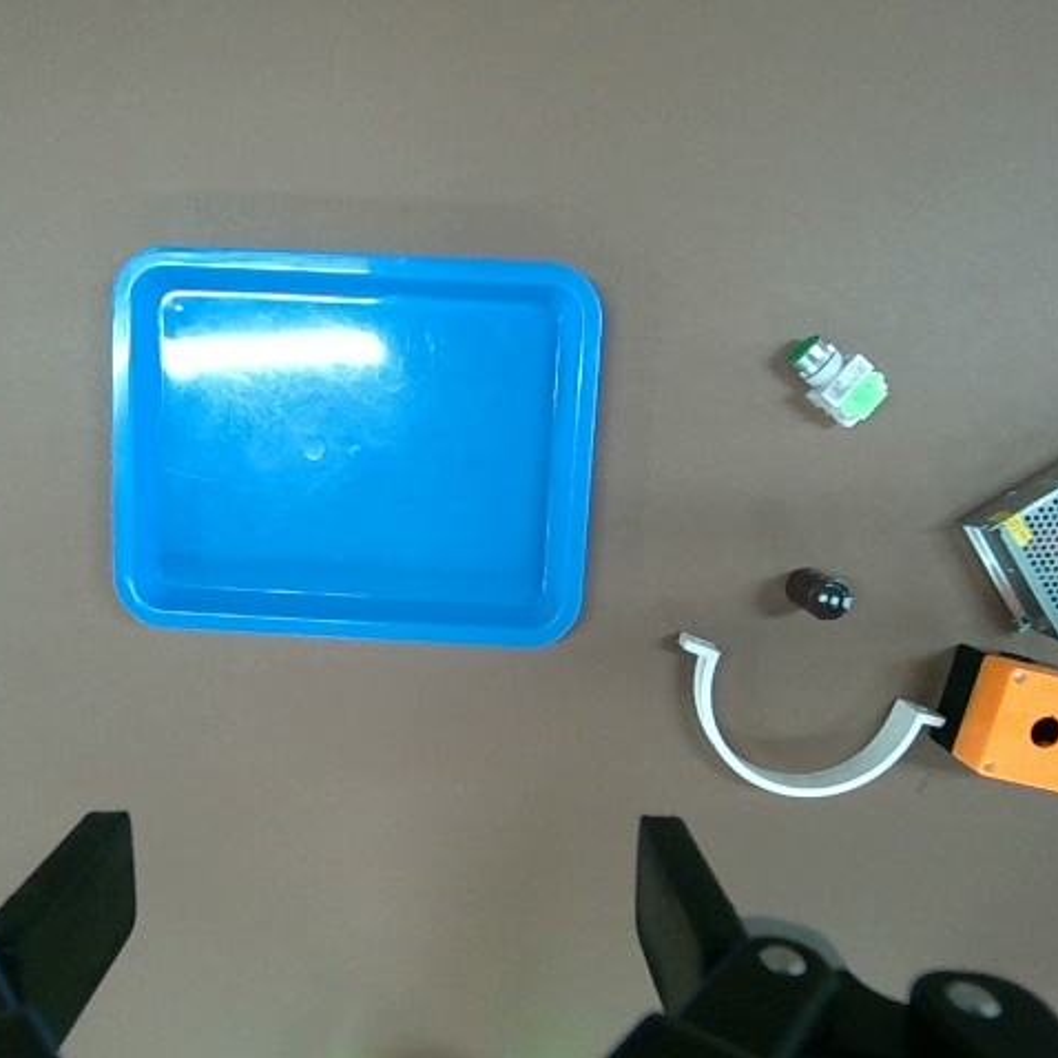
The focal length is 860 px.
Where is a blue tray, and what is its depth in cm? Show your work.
Position in the image: (353, 457)
Edges: (112, 438), (594, 458)
Apparent span = sqrt((594 - 112)**2 + (458 - 438)**2) = 482 px
Real span ~ 33.5 cm
Distance from the camera = focal length * real span / apparent span = 860 * 33.5 / 482 = 59.8 cm
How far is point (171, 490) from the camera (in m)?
0.629
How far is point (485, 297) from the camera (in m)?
0.599
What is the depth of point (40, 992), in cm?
11.7
